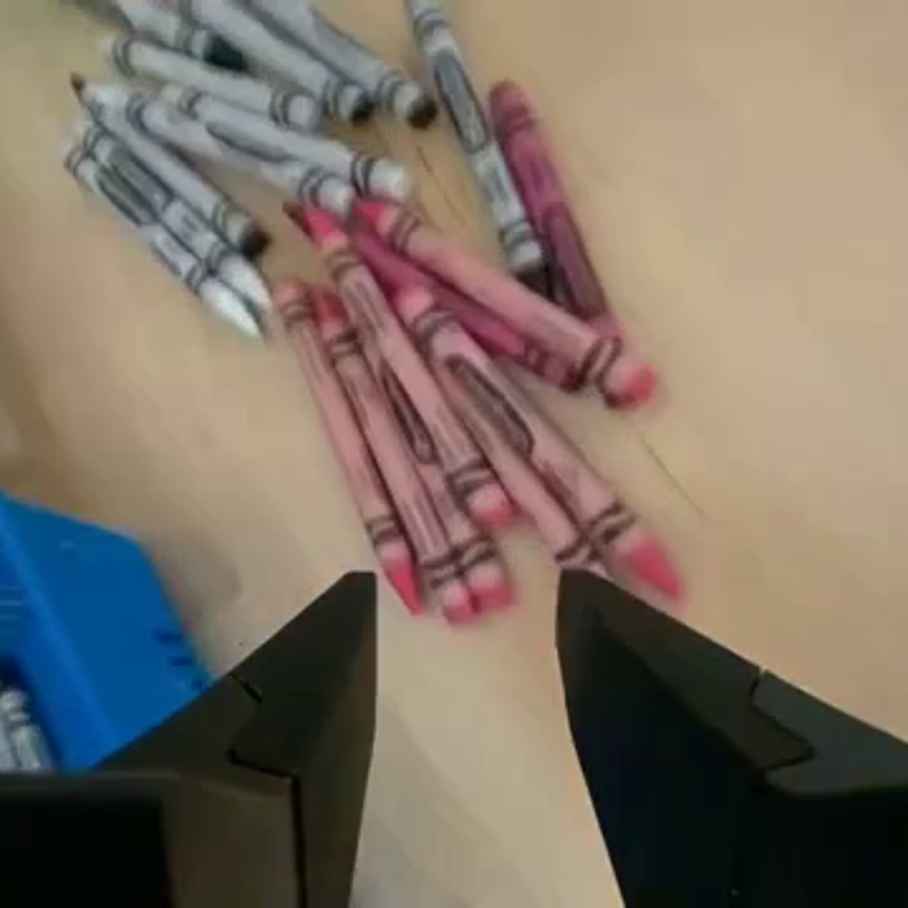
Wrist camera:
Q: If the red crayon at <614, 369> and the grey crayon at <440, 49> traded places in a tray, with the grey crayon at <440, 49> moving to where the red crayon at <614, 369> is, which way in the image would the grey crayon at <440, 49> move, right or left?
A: Right
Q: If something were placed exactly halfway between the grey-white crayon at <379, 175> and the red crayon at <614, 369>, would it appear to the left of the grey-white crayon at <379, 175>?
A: No
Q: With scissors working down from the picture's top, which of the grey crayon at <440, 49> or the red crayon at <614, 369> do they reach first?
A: The grey crayon
